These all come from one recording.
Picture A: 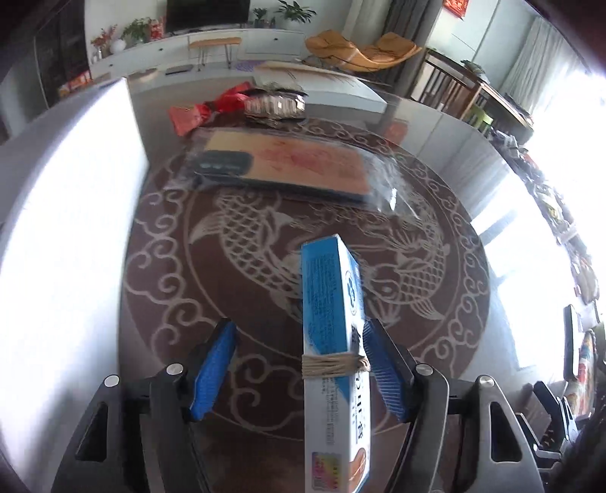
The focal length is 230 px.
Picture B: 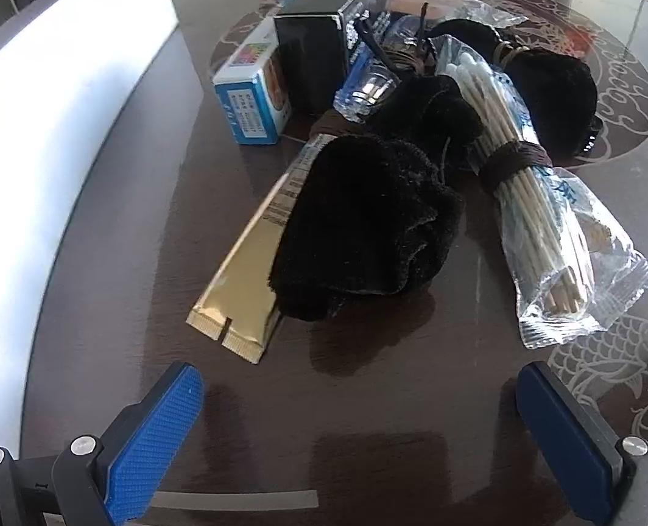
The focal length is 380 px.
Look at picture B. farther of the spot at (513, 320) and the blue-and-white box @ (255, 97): The blue-and-white box @ (255, 97).
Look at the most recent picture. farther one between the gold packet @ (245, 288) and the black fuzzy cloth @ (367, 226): The gold packet.
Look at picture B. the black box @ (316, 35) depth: 154 millimetres.
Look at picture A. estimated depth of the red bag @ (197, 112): 209 millimetres.
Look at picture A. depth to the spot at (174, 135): 217 millimetres.
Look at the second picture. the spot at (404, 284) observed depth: 110 millimetres.
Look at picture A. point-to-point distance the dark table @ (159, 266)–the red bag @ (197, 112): 185 millimetres.
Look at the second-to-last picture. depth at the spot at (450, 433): 121 millimetres.
